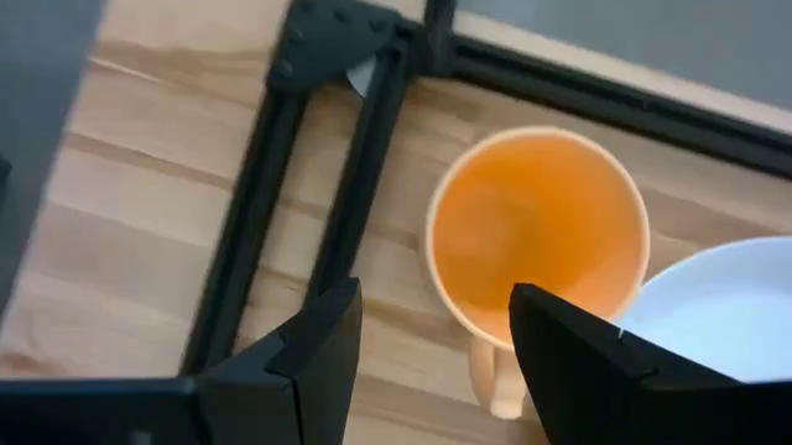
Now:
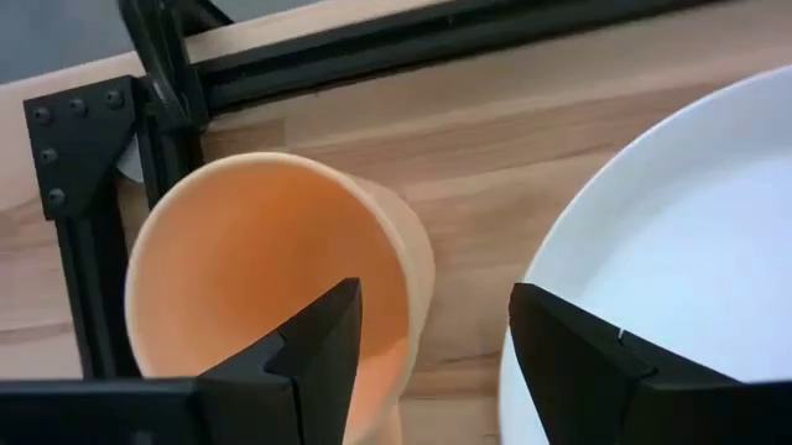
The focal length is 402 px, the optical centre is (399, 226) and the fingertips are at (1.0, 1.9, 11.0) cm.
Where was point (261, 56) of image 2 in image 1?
[502, 54]
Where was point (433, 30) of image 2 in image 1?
[627, 104]
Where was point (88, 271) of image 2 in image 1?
[277, 144]
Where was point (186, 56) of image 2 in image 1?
[452, 22]
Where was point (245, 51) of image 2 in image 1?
[491, 43]
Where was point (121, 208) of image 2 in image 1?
[310, 105]
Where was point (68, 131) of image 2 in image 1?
[323, 26]
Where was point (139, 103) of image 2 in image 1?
[392, 35]
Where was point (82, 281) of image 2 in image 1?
[263, 151]
